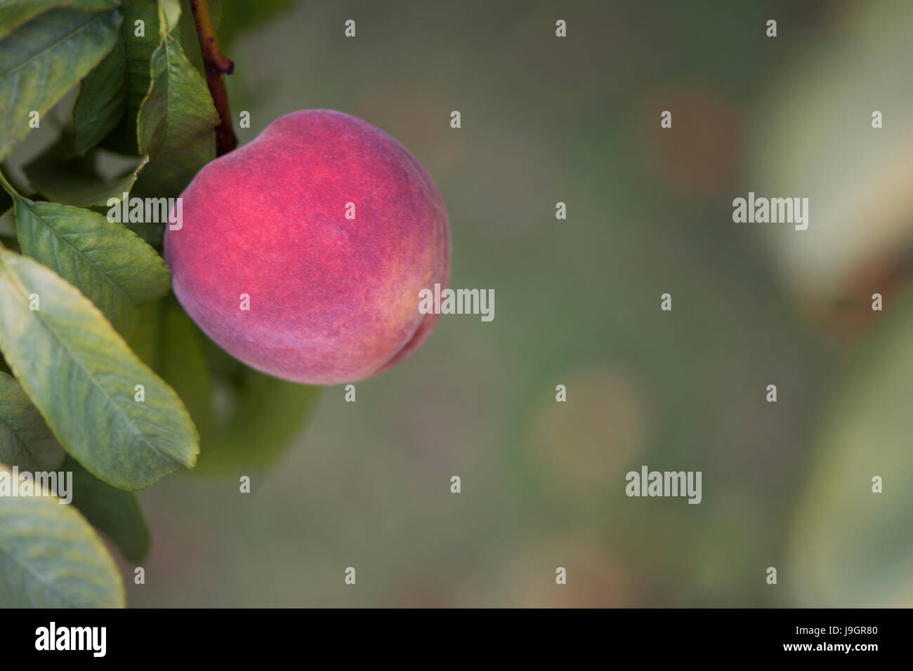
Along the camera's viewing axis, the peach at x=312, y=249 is 0.23 m out.
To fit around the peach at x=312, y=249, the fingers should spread 0.07 m.
